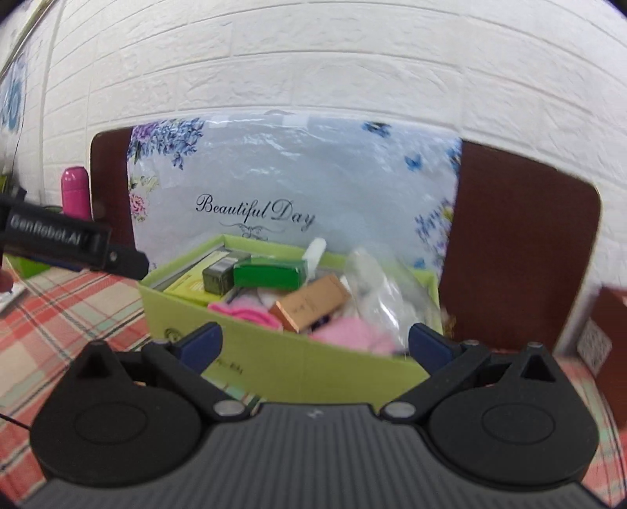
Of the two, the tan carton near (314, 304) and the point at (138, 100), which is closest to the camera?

tan carton near (314, 304)

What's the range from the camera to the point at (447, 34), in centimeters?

23.7

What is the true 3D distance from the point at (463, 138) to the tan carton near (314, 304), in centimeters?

23.8

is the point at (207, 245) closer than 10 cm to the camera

No.

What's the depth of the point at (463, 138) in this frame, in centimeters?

27.3

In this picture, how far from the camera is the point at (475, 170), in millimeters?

267

